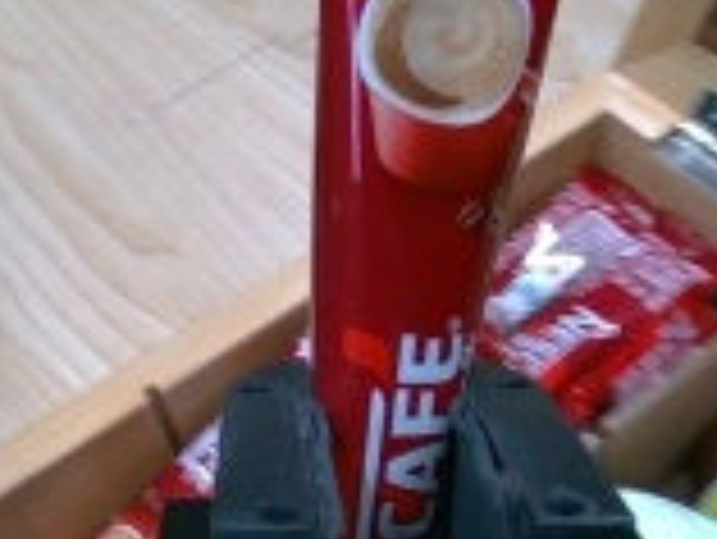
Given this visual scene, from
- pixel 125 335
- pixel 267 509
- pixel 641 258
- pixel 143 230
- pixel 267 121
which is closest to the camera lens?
pixel 267 509

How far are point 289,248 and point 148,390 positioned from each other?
0.127 metres

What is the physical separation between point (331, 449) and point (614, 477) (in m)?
0.154

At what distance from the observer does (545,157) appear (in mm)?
259

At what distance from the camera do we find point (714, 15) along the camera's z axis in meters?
0.254

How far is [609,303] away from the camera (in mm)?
245

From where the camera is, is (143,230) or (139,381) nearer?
(139,381)

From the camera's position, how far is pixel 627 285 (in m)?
0.248

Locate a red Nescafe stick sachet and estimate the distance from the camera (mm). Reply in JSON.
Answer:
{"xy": [413, 280], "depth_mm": 81}

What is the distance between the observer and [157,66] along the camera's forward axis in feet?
1.336

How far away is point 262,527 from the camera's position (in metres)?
0.071

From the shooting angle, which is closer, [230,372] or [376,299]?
[376,299]

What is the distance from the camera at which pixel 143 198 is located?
0.362m

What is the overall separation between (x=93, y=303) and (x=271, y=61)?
0.129 metres

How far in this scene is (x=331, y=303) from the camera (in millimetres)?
84

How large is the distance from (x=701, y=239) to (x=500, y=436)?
187 millimetres

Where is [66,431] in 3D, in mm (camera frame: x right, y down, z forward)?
(-65, 36, 214)

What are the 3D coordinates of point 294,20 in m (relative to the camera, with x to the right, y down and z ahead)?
(-0.027, -0.101, 0.417)
